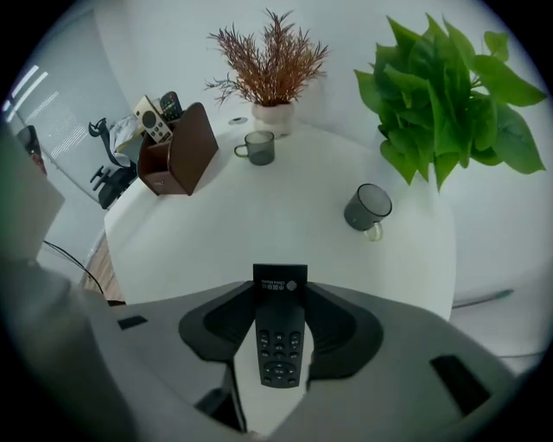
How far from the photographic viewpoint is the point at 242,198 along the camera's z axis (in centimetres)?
21.8

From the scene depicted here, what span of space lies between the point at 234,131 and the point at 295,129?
0.600 feet

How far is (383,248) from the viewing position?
17.3 centimetres

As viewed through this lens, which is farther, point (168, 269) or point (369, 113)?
point (369, 113)

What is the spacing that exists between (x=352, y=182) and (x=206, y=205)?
27.7 centimetres

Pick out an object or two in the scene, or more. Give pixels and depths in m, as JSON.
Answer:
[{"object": "white table", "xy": [217, 224], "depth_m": 0.195}, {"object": "black remote control", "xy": [280, 332], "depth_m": 0.092}]

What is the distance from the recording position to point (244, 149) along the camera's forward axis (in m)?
0.287

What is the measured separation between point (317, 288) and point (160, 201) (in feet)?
1.064

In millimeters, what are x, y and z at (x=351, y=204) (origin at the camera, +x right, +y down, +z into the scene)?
(107, -24, 179)

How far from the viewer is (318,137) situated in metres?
0.312

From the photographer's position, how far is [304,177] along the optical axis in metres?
0.240

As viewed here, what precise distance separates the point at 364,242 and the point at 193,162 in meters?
0.334

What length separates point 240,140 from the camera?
0.312 meters

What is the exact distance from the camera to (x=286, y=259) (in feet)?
0.560

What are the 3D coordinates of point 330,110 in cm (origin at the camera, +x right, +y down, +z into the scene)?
(13.5, -29.1, 27.2)

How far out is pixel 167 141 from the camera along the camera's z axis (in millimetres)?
162

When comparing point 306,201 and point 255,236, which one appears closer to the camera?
point 255,236

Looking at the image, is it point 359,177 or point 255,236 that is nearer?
point 255,236
